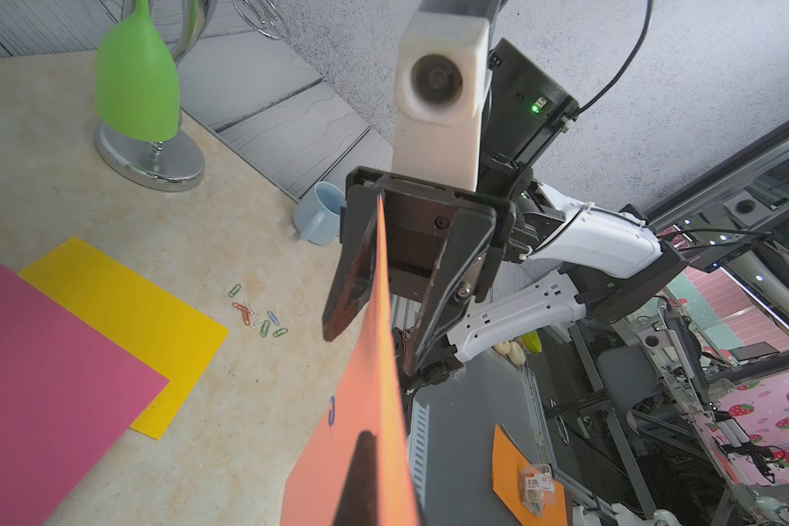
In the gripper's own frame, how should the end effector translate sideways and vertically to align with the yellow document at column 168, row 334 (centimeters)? 24.9 cm left / 15.2 cm down
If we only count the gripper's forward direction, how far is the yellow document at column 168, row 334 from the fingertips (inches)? 9.5 in
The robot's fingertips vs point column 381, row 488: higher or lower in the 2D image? higher
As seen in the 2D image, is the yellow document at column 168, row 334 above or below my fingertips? above
